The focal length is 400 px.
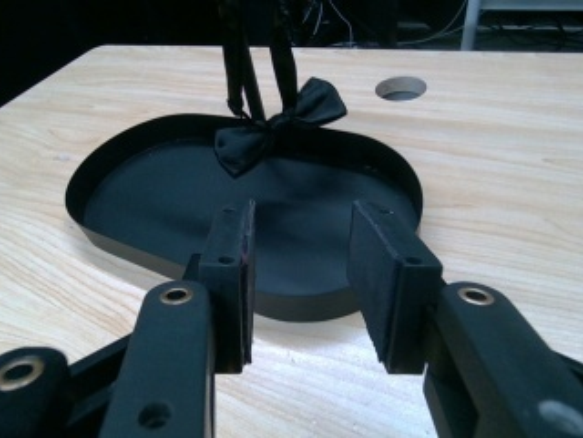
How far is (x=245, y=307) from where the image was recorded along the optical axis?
0.078 m

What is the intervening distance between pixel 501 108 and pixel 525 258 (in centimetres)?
16.5

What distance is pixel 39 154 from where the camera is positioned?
0.440 m

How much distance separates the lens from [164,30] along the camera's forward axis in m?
1.542

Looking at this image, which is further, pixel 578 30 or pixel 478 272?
pixel 578 30

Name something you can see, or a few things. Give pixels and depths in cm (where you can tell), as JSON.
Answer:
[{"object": "bow tie", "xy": [277, 123]}, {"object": "tray", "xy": [159, 210], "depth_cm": 32.9}]

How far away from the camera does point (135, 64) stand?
577 millimetres

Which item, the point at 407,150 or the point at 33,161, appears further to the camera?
the point at 33,161

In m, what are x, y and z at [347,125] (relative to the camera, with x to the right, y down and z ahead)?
(0.051, -0.088, 0.374)

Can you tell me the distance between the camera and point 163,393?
0.049m

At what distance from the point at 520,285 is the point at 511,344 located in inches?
7.95

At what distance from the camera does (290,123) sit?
0.948 ft

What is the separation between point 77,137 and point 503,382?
0.501m

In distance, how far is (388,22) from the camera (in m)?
1.668

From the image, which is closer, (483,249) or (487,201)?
(483,249)

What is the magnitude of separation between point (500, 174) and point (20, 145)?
515 millimetres

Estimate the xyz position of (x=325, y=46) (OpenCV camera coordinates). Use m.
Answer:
(0.158, -0.819, 1.889)

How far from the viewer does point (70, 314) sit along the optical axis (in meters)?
0.270
